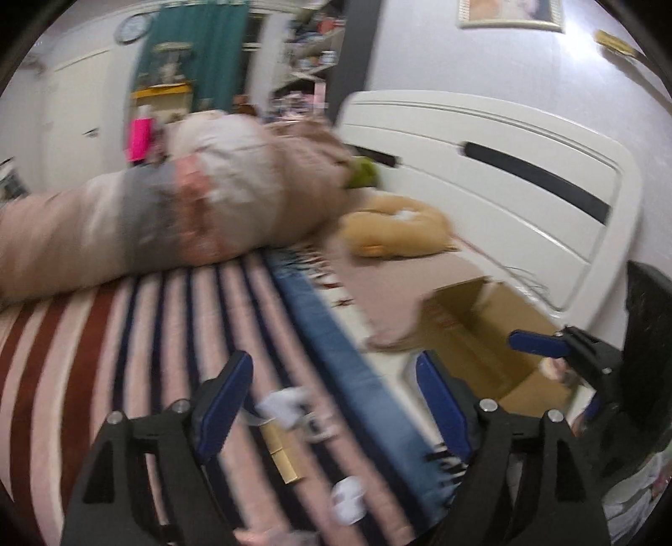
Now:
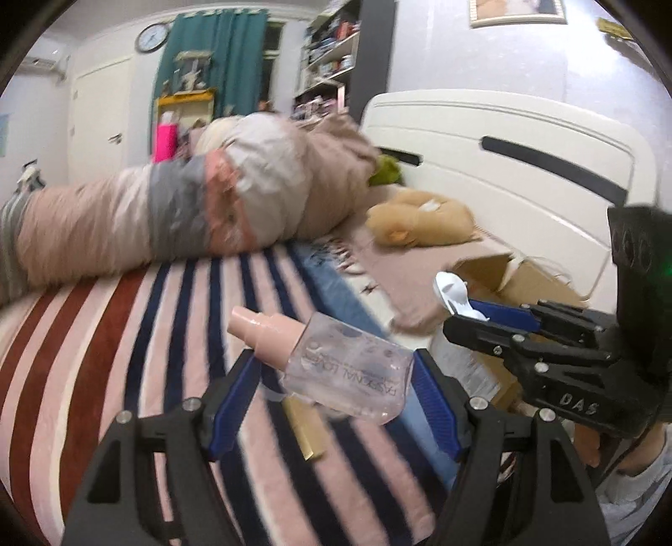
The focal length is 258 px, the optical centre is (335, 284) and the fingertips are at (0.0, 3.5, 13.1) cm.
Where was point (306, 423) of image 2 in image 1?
[286, 447]
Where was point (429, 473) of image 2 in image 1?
[406, 491]
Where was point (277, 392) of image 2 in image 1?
[257, 417]
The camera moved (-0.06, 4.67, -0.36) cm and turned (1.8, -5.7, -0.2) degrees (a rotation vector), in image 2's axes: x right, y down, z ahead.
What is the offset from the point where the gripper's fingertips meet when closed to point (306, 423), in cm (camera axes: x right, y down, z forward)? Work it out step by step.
Same point in image 1: (286, 447)
Lens distortion: too large to triangulate
Depth by eye ≈ 26.7 cm
Right of the camera ≈ -3.3 cm
Down from the camera ≈ 16.1 cm
From the fingertips = (right, down, depth) - fingertips = (-3.3, 16.1, 26.7) - (0.0, 3.5, 13.1) = (-3.3, 12.6, 13.6) cm
Would the fingertips close on that exact spot? no
